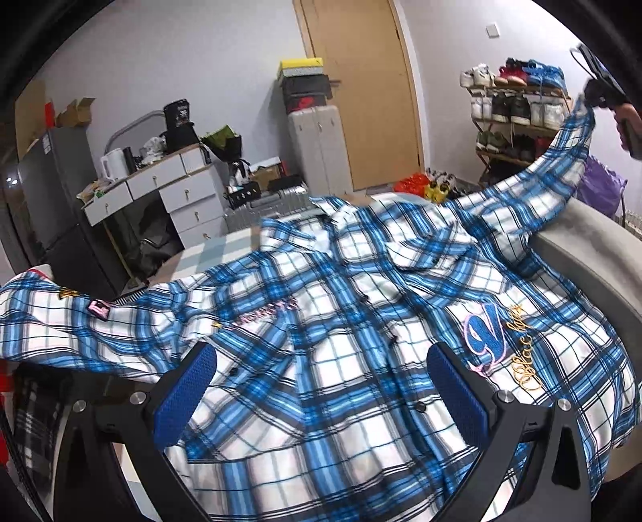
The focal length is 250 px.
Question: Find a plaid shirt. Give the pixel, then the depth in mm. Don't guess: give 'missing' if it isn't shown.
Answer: <321, 321>, 285 millimeters

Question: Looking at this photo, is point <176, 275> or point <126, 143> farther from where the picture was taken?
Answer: Point <126, 143>

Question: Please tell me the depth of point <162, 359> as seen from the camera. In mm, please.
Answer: About 244 millimeters

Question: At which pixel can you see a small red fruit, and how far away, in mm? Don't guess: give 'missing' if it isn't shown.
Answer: missing

